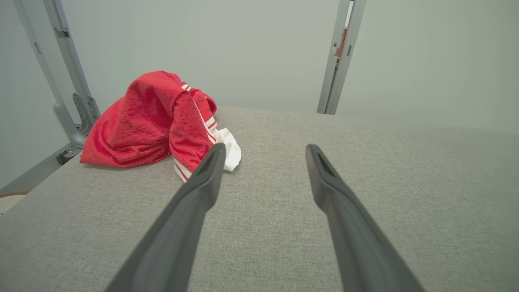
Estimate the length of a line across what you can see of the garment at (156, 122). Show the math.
Real size ~ 20.0 cm
Endpoints: (103, 113), (233, 137)
Apparent size = sqrt((233 - 103)**2 + (137 - 113)**2) = 132 px
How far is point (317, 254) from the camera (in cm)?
19.1
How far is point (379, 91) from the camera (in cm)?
73.2
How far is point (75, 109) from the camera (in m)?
0.836
